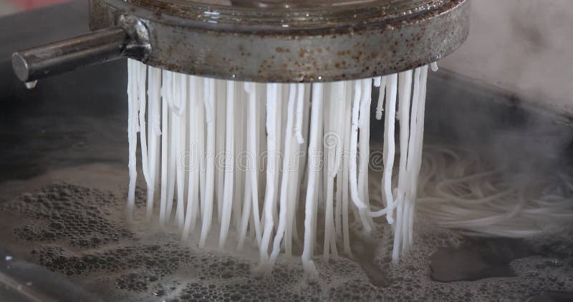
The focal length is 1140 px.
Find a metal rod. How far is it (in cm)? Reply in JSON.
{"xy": [71, 54], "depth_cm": 51.7}
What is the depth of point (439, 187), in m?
0.75
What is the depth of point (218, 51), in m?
0.54
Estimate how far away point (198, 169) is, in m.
0.64
